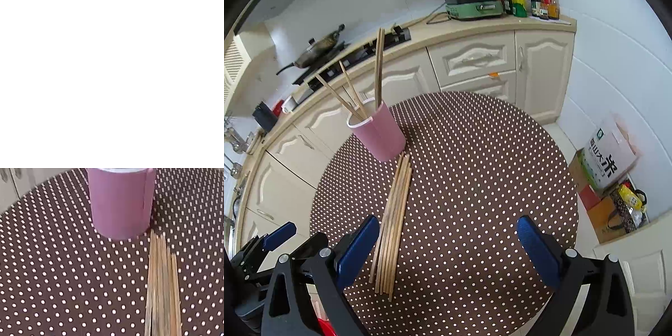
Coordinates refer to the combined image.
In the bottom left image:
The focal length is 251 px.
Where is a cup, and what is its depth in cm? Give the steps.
Pixel: (120, 194)
Endpoints: (89, 189), (155, 187)
Span in pixels = √((155 − 89)² + (189 − 187)²) = 66 px
True span ≈ 7.6 cm
Distance from the camera = focal length × true span / span in pixels = 251 × 7.6 / 66 = 28.9 cm
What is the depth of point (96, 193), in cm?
27.5
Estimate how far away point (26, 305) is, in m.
0.27
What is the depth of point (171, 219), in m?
0.35
